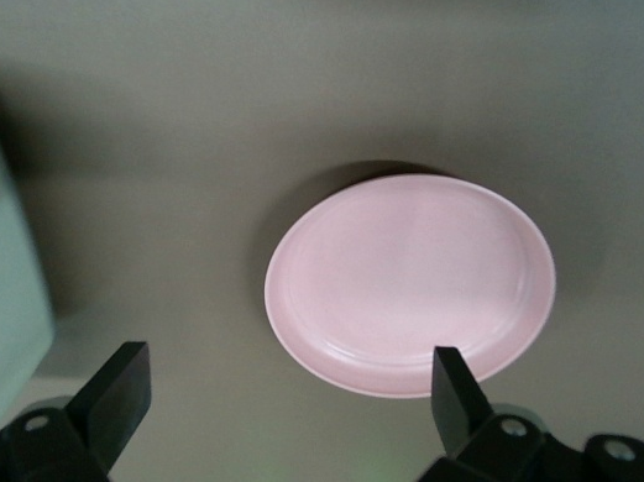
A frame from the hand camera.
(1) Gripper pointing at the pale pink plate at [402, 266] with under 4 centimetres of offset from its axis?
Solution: no
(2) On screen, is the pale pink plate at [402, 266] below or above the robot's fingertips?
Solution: above
